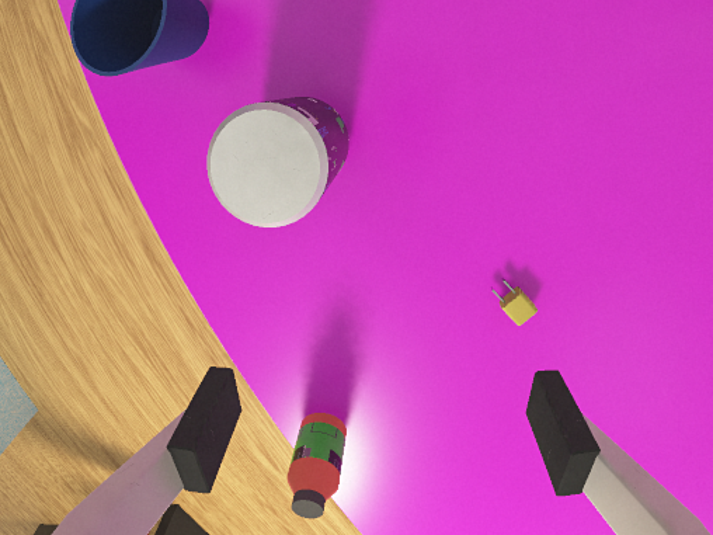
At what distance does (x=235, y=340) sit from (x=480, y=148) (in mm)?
290

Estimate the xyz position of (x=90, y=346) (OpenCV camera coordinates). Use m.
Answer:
(-0.928, 0.268, 1.349)

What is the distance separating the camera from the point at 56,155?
1.09 m

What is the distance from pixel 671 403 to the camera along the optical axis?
416 mm

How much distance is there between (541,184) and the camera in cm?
33.9

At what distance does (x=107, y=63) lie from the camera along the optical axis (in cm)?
25.7

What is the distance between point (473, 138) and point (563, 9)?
0.13 m

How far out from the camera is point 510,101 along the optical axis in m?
0.32

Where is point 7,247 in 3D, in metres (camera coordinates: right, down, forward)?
(-1.226, -0.069, 1.234)

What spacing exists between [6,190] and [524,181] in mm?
1542

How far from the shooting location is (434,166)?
1.127 feet

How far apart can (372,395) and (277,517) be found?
1512mm

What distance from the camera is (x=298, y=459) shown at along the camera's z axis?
1.300 feet

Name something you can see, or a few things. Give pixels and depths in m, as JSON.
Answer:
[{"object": "cup", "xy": [134, 17], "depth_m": 0.286}, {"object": "can", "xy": [277, 159], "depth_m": 0.243}, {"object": "plug", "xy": [517, 304], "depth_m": 0.367}, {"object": "bottle", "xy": [316, 464], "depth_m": 0.387}]

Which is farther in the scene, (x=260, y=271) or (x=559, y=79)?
(x=260, y=271)

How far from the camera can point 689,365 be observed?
1.293 ft
